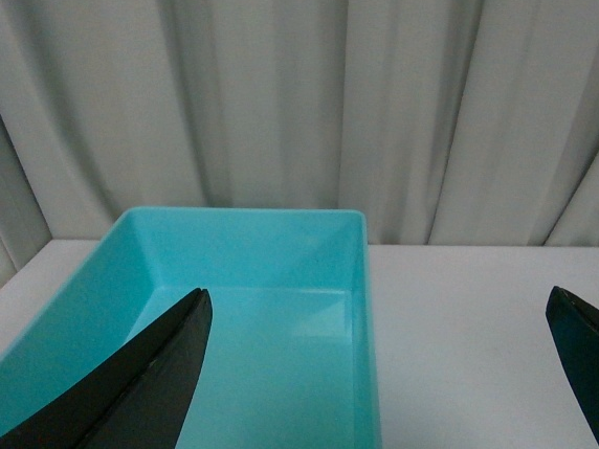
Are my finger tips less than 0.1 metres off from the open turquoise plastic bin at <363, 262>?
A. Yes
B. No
B
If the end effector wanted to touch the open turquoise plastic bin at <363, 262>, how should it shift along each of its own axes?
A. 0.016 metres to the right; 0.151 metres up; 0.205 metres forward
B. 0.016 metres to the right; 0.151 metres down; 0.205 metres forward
B
